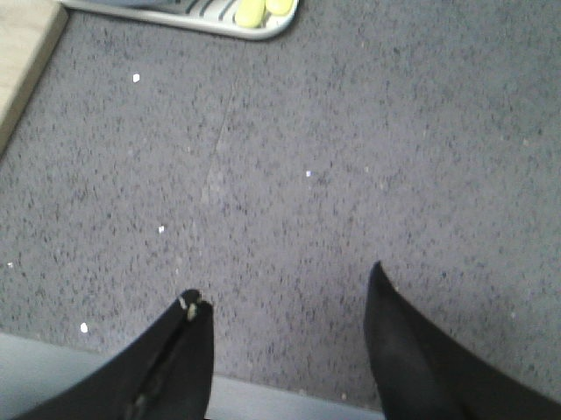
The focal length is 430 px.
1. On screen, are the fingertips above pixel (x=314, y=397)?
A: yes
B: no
A
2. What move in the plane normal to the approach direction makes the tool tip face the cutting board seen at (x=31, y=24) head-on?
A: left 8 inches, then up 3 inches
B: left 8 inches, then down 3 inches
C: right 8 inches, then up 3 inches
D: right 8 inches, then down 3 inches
A
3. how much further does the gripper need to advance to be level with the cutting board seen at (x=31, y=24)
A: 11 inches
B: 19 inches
A
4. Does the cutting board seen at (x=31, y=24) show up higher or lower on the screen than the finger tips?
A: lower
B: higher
B
